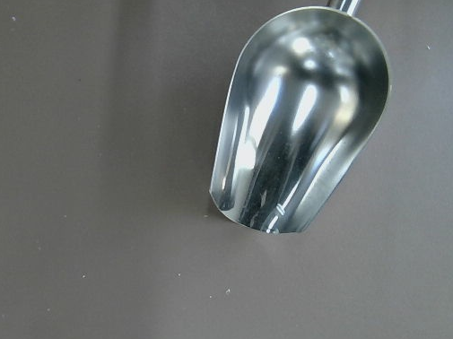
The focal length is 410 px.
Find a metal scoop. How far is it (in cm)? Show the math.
Location: (302, 126)
Opposite edges: (233, 72), (380, 115)
Apparent span = √((380 - 233)² + (115 - 72)²) = 153 px
Real span ≈ 9.6 cm
Distance = focal length × real span / apparent span = 410 × 9.6 / 153 = 25.7 cm
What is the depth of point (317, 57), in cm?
27.1
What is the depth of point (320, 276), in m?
0.293
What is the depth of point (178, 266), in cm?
29.1
